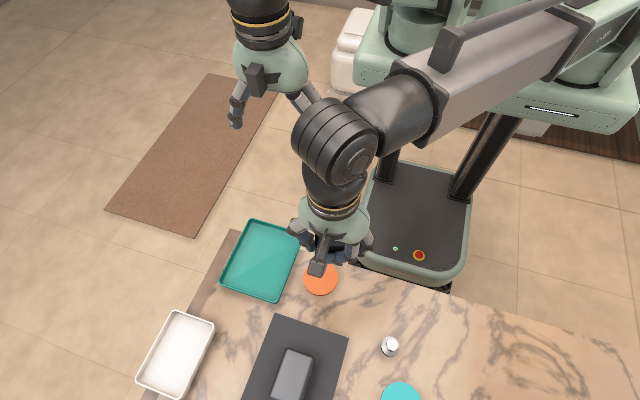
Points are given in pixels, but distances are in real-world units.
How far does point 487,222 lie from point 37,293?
2270 mm

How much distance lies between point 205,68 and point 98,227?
135.5cm

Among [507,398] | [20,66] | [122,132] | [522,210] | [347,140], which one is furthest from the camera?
[20,66]

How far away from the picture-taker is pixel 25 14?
2.90 metres

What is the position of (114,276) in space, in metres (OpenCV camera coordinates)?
(-1.014, 0.377, 1.628)

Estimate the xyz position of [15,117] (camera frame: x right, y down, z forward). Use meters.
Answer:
(-2.060, -0.558, 2.232)

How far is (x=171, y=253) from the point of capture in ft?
5.52

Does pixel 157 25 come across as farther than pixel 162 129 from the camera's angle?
Yes

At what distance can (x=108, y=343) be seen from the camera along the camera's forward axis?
146.7 centimetres

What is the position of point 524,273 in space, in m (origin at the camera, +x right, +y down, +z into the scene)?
(0.980, 0.352, 1.581)

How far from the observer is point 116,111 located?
88.03 inches

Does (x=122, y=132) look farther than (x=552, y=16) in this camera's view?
Yes

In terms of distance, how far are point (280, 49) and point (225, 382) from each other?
23.30 inches

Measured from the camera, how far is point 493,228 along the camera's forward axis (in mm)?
1708

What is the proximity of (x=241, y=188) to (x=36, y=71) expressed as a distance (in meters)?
2.01

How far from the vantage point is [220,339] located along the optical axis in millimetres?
665

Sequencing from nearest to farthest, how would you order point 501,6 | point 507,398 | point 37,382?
point 507,398 → point 501,6 → point 37,382

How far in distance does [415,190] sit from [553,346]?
0.95 m

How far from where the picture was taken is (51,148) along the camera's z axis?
2078mm

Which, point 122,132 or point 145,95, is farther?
point 145,95

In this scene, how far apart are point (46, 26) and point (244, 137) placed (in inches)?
89.09

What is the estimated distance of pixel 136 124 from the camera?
7.110 ft

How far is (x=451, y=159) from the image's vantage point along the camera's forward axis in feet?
6.39
